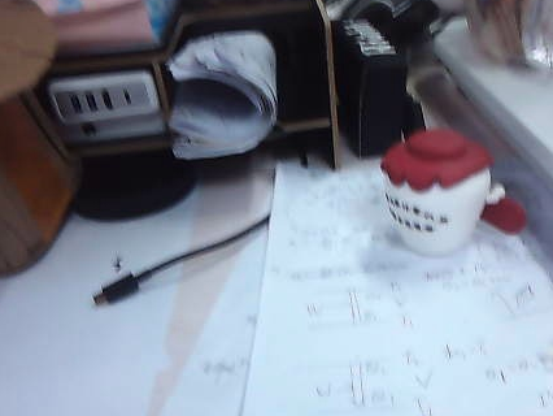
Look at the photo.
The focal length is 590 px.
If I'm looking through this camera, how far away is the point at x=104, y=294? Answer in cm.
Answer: Estimated at 37.0 centimeters.
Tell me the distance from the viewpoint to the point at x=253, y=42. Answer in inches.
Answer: 19.6 inches, roughly.
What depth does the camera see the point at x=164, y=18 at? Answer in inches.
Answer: Looks like 17.8 inches.
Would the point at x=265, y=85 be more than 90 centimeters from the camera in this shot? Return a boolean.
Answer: False
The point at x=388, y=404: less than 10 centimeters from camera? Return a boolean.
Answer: False
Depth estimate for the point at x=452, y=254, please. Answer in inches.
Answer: The depth is 14.7 inches.
